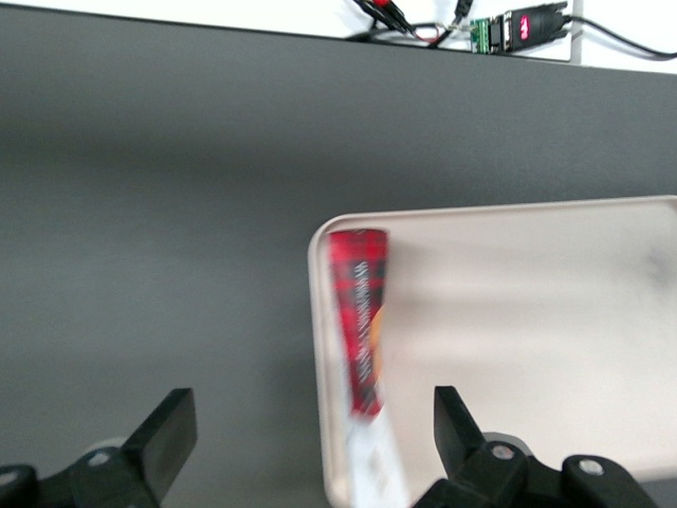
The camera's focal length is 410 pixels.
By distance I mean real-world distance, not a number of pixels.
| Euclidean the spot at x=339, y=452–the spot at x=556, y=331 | 0.237m |
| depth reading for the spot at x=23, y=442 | 0.352m |
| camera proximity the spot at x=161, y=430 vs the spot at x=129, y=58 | The spot at x=161, y=430 |
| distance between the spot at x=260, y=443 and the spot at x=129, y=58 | 0.361m |
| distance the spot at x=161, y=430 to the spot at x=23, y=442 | 0.337m |
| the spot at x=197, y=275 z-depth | 0.364m |
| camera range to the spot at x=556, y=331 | 0.395m |
